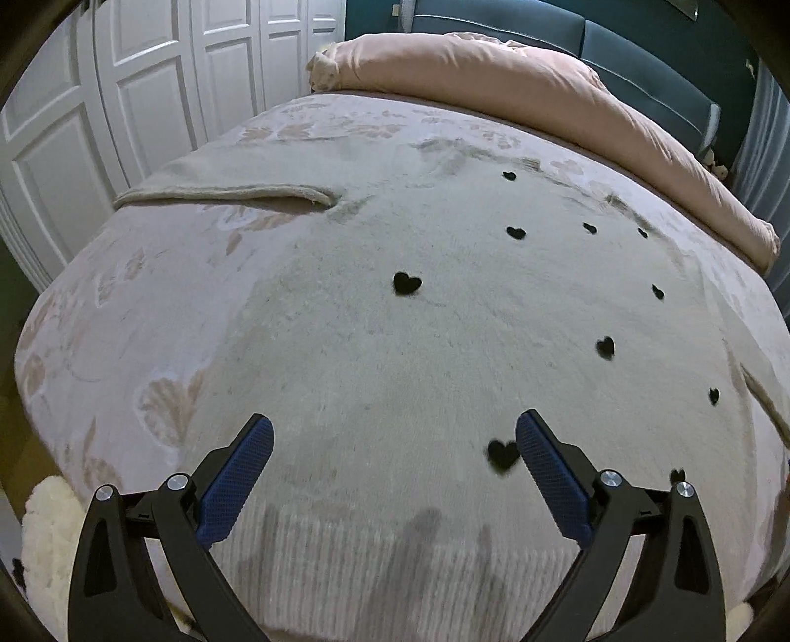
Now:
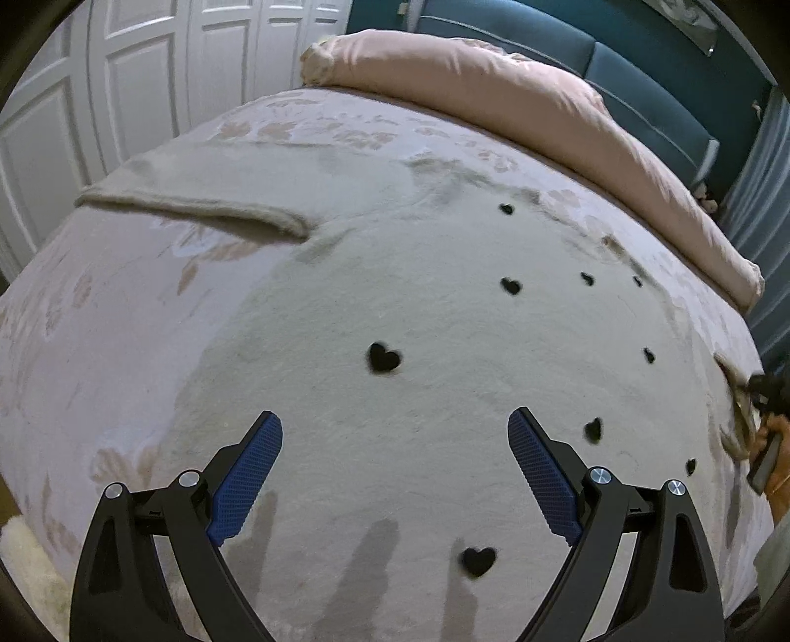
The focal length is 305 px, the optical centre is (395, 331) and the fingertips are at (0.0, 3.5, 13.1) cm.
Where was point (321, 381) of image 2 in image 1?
[354, 302]
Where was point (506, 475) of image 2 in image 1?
[522, 378]
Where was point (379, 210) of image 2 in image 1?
[394, 181]
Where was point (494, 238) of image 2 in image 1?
[498, 198]
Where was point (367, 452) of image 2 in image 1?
[396, 354]
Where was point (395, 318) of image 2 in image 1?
[413, 256]
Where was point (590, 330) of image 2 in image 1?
[595, 268]
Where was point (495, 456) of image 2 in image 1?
[510, 360]
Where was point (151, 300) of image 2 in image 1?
[201, 263]
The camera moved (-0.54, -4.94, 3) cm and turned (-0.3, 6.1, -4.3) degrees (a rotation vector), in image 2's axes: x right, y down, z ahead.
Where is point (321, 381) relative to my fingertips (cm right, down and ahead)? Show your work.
In image 1: (354, 302)
Lens distortion: small
Without the rotation = (354, 302) rotated by (0.3, -6.1, 4.3) degrees = (323, 296)
Disparity in y = 296 - 381 = -85 px
Pixels from centre = 296 - 331 = -35 px
Depth = (focal length * move down - pixels from centre * move ahead) / disparity = (305 * (-4.94) - (-35) * 3) / (-85) = (-1506.7 - (-105)) / (-85) = -1401.7 / (-85) = 16.5 cm
Right of the camera = (x - centre x) * depth / focal length = (321 - 395) * 16.5 / 305 = -4.0 cm
Down from the camera = (y - centre y) * depth / focal length = (381 - 331) * 16.5 / 305 = 2.7 cm
From the fingertips = (right, down, depth) - fingertips = (-4.0, 2.7, 16.5) - (0.0, 3.5, 13.1) = (-4.0, -0.8, 3.4) cm
Between the fingers? no
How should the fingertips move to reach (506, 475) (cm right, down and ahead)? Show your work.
In image 1: (522, 378)
Lens distortion: too large to triangulate
Depth by eye ~ 15.1 cm
Right of the camera ~ 6.3 cm
Down from the camera ~ 8.2 cm
From the fingertips = (right, down, depth) - fingertips = (6.3, 8.2, 15.1) - (0.0, 3.5, 13.1) = (6.3, 4.7, 2.0) cm
Between the fingers? no
